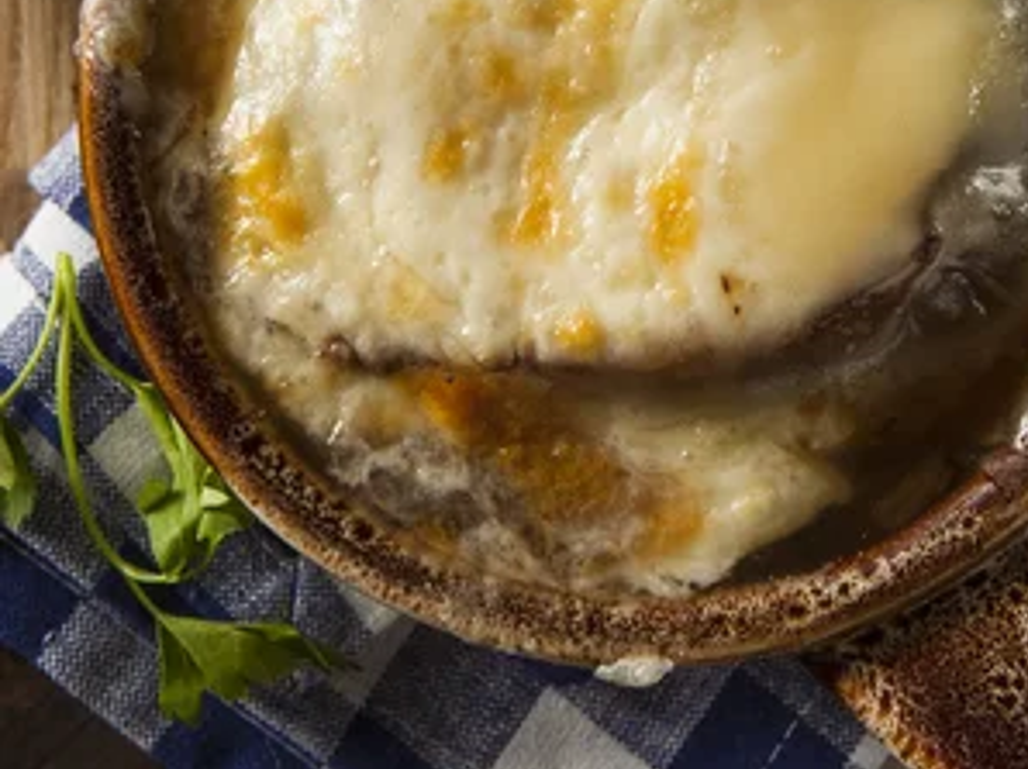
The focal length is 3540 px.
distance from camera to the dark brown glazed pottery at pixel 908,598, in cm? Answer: 39.7
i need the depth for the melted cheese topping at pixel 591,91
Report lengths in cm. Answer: 38.8
